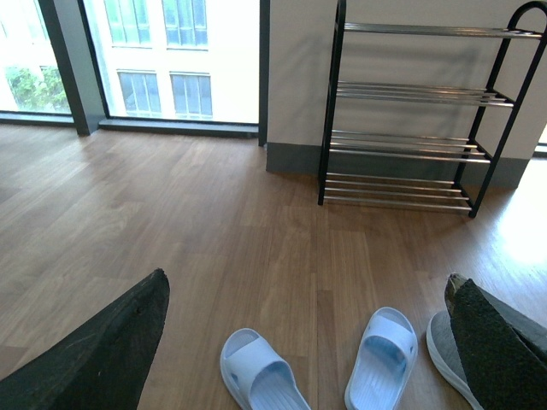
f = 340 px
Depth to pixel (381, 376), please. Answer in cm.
around 58.9cm
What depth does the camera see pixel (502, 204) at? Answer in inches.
around 43.8in
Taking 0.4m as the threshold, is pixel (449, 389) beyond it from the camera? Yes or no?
yes
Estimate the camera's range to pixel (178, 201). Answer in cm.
around 112.0cm
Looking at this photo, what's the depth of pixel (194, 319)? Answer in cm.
around 72.1cm
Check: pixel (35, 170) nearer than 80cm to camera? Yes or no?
no
